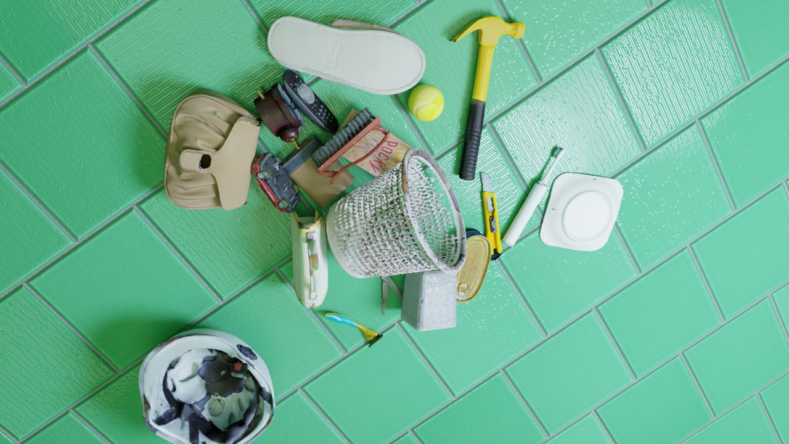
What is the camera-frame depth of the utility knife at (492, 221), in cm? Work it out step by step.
Opposite edges: (484, 172), (495, 259)
Physical size parallel to the image plane ≈ 17.8 cm
Apparent size = √((495 − 484)² + (259 − 172)²) = 88 px
Focal length ≈ 570 px
Depth = focal length × physical size / apparent size = 570 × 17.8 / 88 = 115.3 cm
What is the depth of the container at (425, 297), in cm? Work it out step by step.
Opposite edges: (429, 271), (429, 330)
Physical size parallel to the image plane ≈ 11.8 cm
Apparent size = 330 − 271 = 59 px
Depth = focal length × physical size / apparent size = 570 × 11.8 / 59 = 114.0 cm
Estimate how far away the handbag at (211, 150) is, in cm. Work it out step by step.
Opposite edges: (208, 90), (208, 209)
Physical size parallel to the image plane ≈ 20.3 cm
Apparent size = 209 − 90 = 119 px
Depth = focal length × physical size / apparent size = 570 × 20.3 / 119 = 97.2 cm
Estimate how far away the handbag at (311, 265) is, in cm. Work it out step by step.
Opposite edges: (308, 216), (311, 308)
Physical size parallel to the image plane ≈ 16.5 cm
Apparent size = √((311 − 308)² + (308 − 216)²) = 92 px
Depth = focal length × physical size / apparent size = 570 × 16.5 / 92 = 102.2 cm
